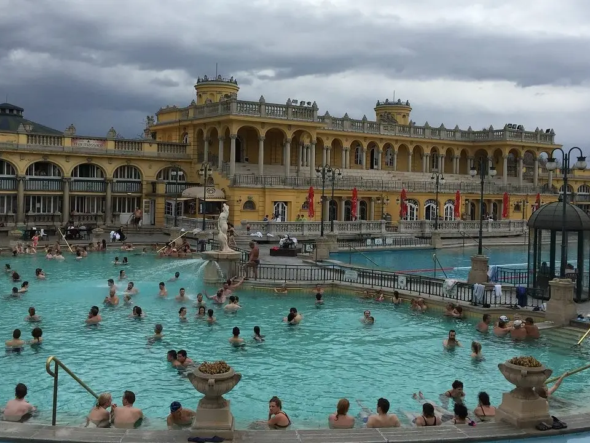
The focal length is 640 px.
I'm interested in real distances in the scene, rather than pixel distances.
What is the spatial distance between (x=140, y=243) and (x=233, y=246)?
28.8ft

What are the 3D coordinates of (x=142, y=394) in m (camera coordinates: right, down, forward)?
(-3.24, 3.66, 13.55)

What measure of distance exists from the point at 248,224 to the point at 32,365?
88.1 ft

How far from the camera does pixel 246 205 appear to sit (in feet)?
152

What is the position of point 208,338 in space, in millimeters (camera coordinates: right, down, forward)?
(-2488, 3330, 18307)

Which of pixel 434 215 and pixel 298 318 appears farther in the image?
pixel 434 215

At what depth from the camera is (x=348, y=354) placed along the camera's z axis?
667 inches

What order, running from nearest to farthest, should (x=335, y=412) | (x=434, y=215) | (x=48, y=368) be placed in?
(x=48, y=368)
(x=335, y=412)
(x=434, y=215)

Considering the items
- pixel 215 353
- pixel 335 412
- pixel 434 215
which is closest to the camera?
pixel 335 412

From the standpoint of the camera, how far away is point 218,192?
45.8 m

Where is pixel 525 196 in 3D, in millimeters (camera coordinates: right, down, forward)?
(22113, -2389, 62057)

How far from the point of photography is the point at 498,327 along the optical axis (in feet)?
62.1

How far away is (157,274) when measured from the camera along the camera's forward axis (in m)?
29.1

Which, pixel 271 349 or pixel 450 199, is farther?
pixel 450 199

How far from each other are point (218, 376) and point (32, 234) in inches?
1364

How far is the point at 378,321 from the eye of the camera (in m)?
20.6

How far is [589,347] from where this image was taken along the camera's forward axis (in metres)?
17.5

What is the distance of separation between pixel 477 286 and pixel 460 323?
1824 millimetres

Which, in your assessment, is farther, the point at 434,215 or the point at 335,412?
the point at 434,215

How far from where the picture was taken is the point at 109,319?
66.2ft

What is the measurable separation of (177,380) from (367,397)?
169 inches

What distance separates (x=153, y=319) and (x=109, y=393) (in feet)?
26.4

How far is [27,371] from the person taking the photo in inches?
580
